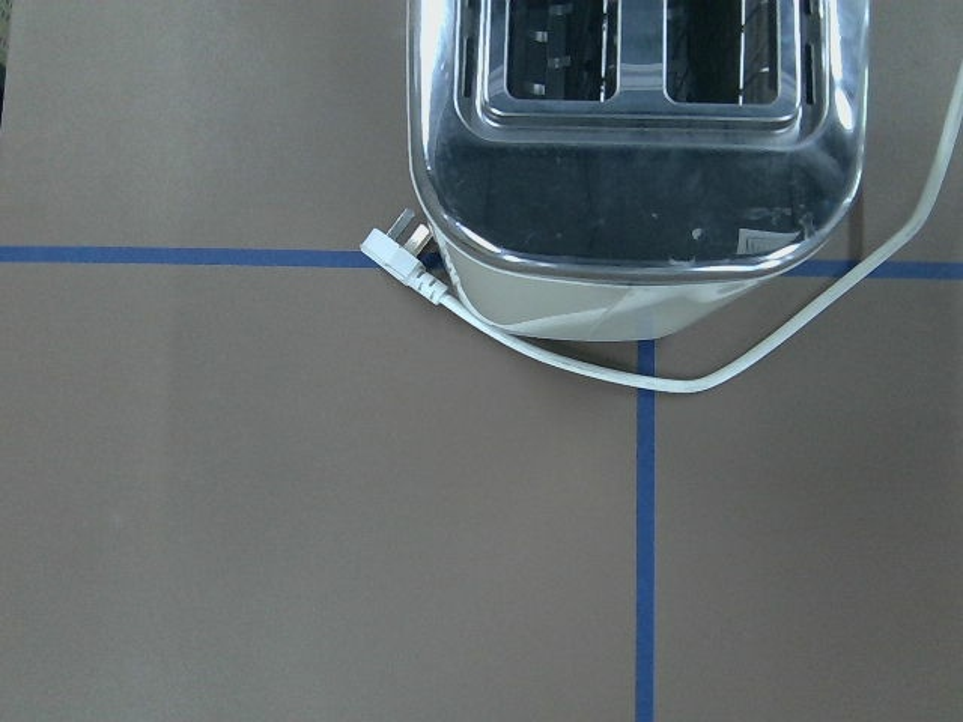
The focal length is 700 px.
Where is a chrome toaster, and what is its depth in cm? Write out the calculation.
Pixel: (640, 136)
Endpoints: (411, 169), (859, 169)
Size in the image = 859 - 411 = 448 px
Physical size: about 14.4 cm
Distance = focal length * physical size / size in the image = 700 * 14.4 / 448 = 22.5 cm
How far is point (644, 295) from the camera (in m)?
0.248
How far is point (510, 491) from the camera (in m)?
0.393
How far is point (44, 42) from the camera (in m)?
0.428
